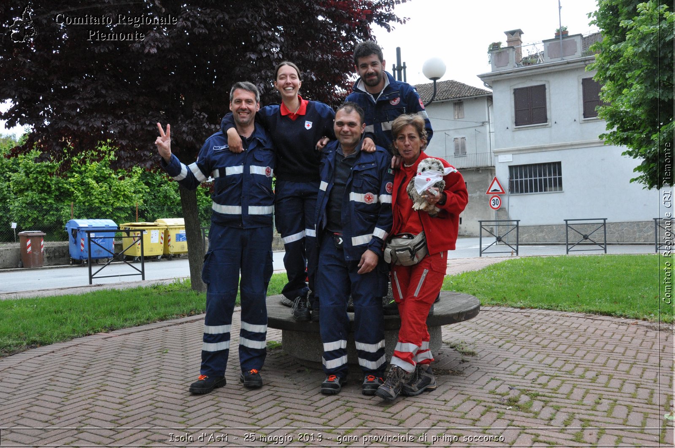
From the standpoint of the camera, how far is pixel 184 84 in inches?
317

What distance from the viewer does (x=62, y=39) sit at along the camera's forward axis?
24.5ft

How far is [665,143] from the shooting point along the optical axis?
415 inches

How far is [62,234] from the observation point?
23688 millimetres

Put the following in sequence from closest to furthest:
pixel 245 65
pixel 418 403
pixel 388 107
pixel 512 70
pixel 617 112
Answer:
pixel 418 403
pixel 388 107
pixel 245 65
pixel 617 112
pixel 512 70

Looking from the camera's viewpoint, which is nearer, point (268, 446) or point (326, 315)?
point (268, 446)

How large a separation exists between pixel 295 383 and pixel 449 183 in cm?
205

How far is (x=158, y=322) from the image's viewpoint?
750 cm

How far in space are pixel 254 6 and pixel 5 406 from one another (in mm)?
5771

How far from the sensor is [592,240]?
832 inches

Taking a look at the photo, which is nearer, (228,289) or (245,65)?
(228,289)

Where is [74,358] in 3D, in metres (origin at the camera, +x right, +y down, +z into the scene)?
(-2.71, 1.38, 5.58)

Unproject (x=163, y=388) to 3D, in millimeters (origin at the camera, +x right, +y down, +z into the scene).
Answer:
(-1418, 1337, 4402)

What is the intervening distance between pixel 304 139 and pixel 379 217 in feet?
3.22

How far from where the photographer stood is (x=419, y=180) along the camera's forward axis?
159 inches

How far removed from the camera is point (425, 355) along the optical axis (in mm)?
4238

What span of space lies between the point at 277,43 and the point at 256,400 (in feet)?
17.3

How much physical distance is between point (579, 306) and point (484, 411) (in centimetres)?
466

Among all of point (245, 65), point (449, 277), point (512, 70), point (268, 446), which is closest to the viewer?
point (268, 446)

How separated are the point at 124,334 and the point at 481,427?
16.0 feet

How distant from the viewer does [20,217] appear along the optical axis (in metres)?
22.3

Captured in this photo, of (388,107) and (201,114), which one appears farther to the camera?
(201,114)

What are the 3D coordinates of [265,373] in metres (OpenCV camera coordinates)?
(-0.64, 1.33, 4.82)
